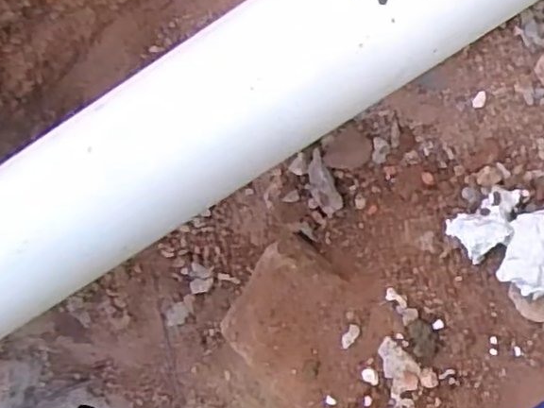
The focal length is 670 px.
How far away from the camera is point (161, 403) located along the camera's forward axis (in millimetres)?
899

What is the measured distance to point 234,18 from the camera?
1.192 feet

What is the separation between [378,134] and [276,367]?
186mm

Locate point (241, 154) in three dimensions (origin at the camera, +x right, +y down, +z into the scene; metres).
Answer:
(-0.018, -0.030, 0.410)

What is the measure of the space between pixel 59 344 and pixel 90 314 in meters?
0.09

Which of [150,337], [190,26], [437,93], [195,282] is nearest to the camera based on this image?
[437,93]

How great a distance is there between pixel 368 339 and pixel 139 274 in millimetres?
370

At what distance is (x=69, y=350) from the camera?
3.041 feet

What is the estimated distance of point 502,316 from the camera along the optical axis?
0.43 metres

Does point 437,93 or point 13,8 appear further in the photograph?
point 13,8

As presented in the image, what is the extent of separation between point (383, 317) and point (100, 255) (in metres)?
0.20

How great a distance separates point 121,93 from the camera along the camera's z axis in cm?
38.1

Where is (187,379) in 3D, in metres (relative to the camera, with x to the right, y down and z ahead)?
(-0.085, 0.179, 0.722)

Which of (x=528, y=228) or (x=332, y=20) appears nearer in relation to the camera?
(x=332, y=20)

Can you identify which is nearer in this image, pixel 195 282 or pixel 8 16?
pixel 8 16

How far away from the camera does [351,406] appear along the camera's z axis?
47.6 cm

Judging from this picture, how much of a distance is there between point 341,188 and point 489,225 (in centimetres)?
13.6

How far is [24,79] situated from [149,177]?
0.21 meters

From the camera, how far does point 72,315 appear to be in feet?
2.82

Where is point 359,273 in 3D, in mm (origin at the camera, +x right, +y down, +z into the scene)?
(64, 50, 489)

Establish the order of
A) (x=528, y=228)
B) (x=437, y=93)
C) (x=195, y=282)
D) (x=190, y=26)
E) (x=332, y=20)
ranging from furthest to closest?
1. (x=195, y=282)
2. (x=190, y=26)
3. (x=437, y=93)
4. (x=528, y=228)
5. (x=332, y=20)

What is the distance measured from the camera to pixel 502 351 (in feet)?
1.41

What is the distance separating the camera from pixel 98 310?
0.85 metres
